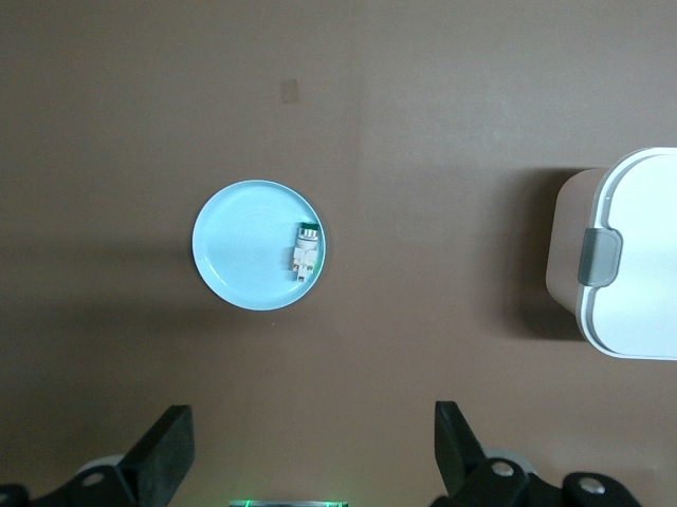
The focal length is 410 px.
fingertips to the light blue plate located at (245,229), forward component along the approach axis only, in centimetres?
42.4 centimetres.
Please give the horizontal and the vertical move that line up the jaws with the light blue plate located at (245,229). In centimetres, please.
Left by 12.6 centimetres / up by 6.6 centimetres.
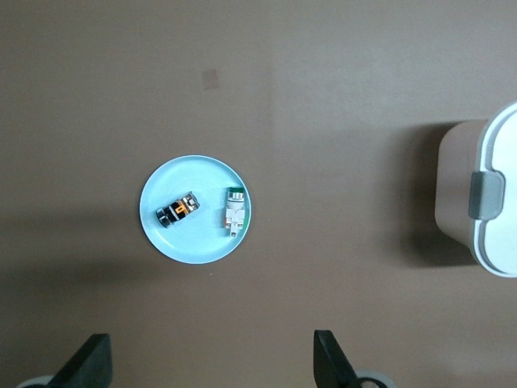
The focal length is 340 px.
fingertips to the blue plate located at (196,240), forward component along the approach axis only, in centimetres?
43.4 centimetres.
